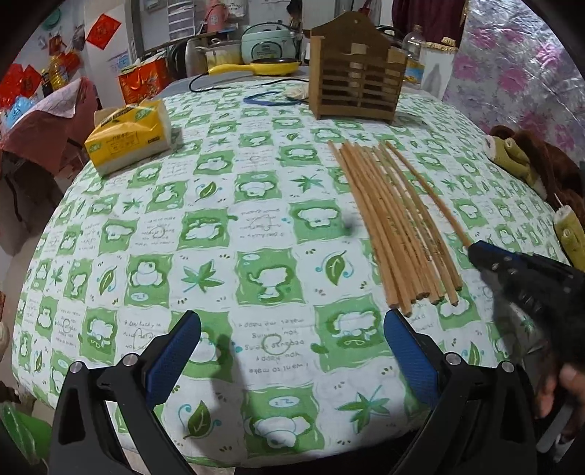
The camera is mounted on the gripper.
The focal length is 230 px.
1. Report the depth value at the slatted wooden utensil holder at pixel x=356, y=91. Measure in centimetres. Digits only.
28.7
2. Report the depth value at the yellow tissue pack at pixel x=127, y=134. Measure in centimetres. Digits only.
20.9
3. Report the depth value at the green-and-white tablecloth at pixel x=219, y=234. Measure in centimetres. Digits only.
17.3
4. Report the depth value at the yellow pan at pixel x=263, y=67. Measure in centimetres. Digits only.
52.8
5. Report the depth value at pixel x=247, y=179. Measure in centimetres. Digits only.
21.6
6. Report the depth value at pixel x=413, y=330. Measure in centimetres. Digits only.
8.5
